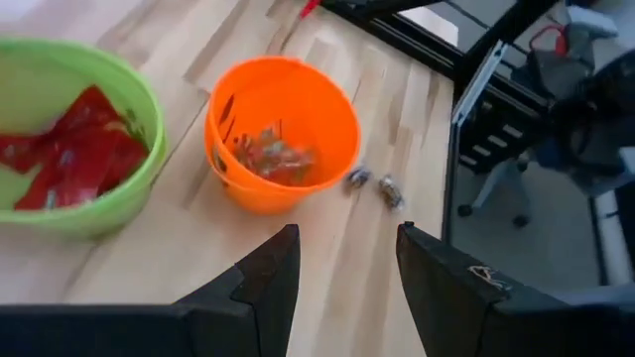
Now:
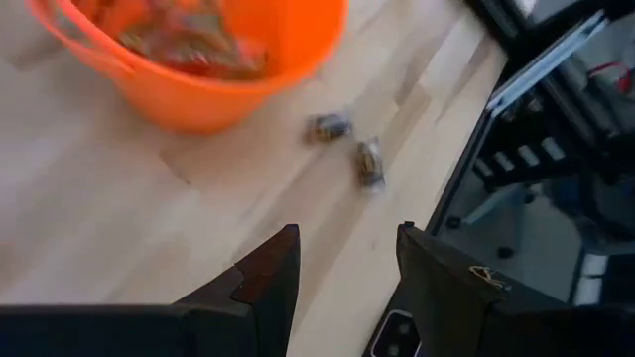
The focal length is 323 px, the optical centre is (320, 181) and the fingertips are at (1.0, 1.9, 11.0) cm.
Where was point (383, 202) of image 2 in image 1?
[407, 214]
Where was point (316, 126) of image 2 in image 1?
[349, 181]
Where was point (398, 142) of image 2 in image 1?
[402, 169]
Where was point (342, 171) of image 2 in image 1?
[375, 204]
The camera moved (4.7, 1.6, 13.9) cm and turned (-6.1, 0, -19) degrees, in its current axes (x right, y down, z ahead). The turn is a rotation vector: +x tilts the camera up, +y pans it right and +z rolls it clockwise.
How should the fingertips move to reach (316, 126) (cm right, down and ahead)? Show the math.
Match in image 1: (349, 181)
Lens distortion: small
Without the rotation = (349, 181) rotated by (6.1, 0, 19) degrees = (353, 157)
Shift in x = 353 - 316 = 37 px
Pixels from centre = 353 - 320 = 33 px
Depth = (focal length · move right - pixels from centre · move ahead) / shift = (323 · 4.7 - 33 · 13.9) / 37 = (1518.1 - 458.7) / 37 = 1059.4 / 37 = 28.6 cm
Right of the camera = (x - centre x) · depth / focal length = (316 - 320) · 28.6 / 323 = -0.4 cm
Down from the camera = (y - centre y) · depth / focal length = (126 - 181) · 28.6 / 323 = -4.9 cm
From the fingertips = (right, down, depth) - fingertips = (-0.4, -4.9, 28.6) - (1.0, 1.9, 11.0) = (-1.4, -6.8, 17.6) cm
Between the fingers? no
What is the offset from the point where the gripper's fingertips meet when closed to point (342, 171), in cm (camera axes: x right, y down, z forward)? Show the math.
Match in image 1: (375, 204)
Lens distortion: small
Without the rotation = (375, 204) rotated by (6.1, 0, 19) degrees = (370, 187)
Shift in x = 370 - 342 = 28 px
Pixels from centre = 370 - 320 = 50 px
Depth = (focal length · move right - pixels from centre · move ahead) / shift = (323 · 4.7 - 50 · 13.9) / 28 = (1518.1 - 695) / 28 = 823.1 / 28 = 29.4 cm
Right of the camera = (x - centre x) · depth / focal length = (342 - 320) · 29.4 / 323 = 2.0 cm
Down from the camera = (y - centre y) · depth / focal length = (171 - 181) · 29.4 / 323 = -0.9 cm
From the fingertips = (right, down, depth) - fingertips = (2.0, -0.9, 29.4) - (1.0, 1.9, 11.0) = (1.0, -2.8, 18.4) cm
Between the fingers? no
